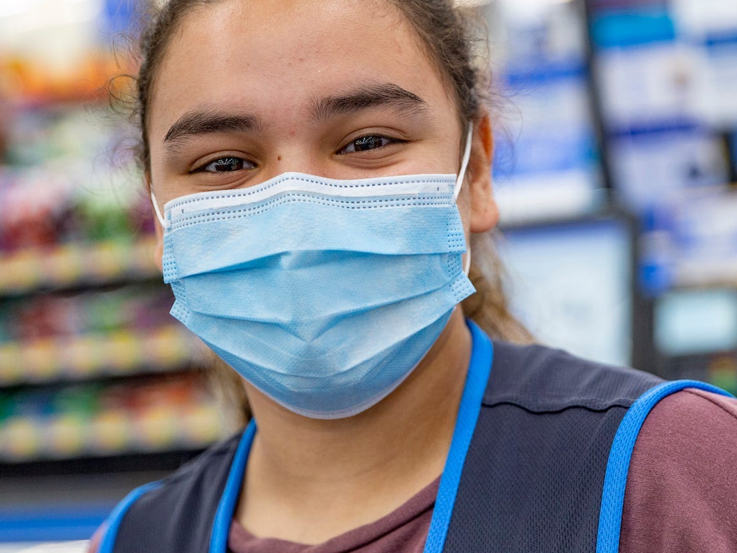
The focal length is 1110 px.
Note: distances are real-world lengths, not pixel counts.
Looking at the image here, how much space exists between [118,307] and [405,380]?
366 cm

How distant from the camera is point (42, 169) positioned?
16.6 ft

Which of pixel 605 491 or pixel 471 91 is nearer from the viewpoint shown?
pixel 605 491

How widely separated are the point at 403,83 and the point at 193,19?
27cm

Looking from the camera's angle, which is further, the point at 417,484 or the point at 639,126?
the point at 639,126

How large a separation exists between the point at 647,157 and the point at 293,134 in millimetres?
2941

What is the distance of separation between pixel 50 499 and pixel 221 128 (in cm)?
399

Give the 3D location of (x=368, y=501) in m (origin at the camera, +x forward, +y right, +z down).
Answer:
(1.27, 0.00, 0.26)

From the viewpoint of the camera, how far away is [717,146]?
13.1ft

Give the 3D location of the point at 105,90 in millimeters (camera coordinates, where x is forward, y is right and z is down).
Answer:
(1819, -435, -307)

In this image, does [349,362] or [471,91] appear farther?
[471,91]

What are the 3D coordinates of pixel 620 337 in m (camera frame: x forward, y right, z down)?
(2.72, 0.61, 0.15)

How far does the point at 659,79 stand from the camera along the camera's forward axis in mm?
3942

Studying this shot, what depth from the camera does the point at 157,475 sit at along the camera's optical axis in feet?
15.6

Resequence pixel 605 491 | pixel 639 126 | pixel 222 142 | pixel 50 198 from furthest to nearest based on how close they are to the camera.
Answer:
pixel 50 198 > pixel 639 126 > pixel 222 142 > pixel 605 491

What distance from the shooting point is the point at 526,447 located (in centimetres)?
118

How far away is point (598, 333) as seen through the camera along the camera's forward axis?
2744mm

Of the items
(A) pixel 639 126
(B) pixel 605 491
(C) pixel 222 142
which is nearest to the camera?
(B) pixel 605 491

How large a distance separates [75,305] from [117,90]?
10.8ft

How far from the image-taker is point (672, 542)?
3.35ft

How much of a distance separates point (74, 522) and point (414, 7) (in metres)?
3.70

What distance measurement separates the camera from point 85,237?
4710 millimetres

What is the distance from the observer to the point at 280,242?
4.06 feet
